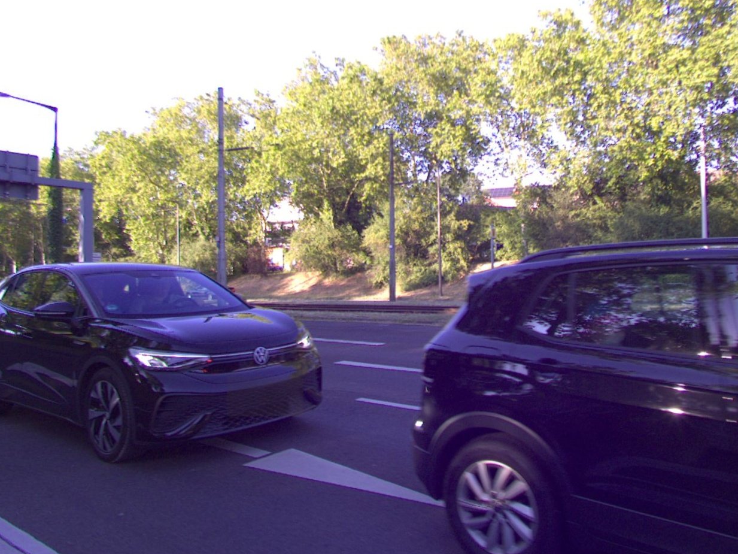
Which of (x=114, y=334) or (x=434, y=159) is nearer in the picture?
(x=114, y=334)

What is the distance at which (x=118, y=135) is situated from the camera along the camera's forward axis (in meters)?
64.2

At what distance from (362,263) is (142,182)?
27.3 m

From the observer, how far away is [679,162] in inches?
1434

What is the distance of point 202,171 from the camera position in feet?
198

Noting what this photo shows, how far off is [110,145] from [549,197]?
4738cm

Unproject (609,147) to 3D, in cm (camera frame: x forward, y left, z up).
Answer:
(3792, -1596, 833)

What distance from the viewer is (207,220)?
7107 cm

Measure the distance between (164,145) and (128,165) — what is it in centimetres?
460

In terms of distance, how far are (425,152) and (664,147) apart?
18.6 metres

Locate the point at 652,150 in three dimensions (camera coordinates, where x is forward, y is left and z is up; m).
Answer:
(33.41, -16.65, 7.26)

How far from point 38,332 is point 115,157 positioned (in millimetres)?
62743

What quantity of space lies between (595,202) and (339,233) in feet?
91.2

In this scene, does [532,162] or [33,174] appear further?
[532,162]

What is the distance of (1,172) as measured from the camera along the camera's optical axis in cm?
2835

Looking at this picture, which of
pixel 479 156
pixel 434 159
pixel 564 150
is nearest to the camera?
pixel 564 150

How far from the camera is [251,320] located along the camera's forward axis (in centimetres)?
635

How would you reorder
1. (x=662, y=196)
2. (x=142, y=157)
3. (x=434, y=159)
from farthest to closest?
(x=142, y=157) > (x=434, y=159) > (x=662, y=196)

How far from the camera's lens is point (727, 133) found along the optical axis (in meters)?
34.9

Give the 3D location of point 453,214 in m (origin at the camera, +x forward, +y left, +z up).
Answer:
(53.53, -7.70, 5.48)

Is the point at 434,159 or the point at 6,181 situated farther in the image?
the point at 434,159

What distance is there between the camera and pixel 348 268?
56.6 meters

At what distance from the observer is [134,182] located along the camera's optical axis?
2929 inches
